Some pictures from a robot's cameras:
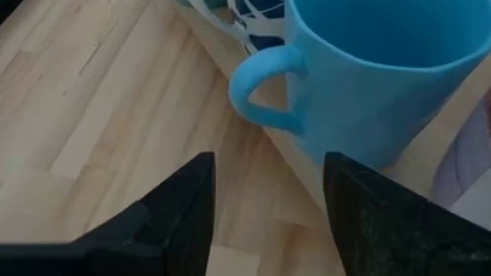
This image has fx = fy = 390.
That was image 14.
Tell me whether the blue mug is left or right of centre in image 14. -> Right.
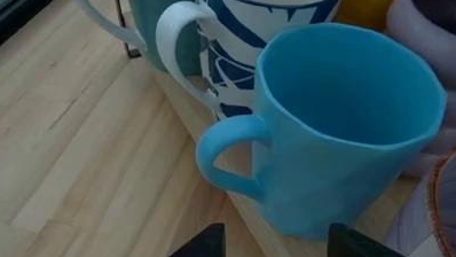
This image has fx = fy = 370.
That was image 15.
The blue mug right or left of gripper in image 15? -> Right.
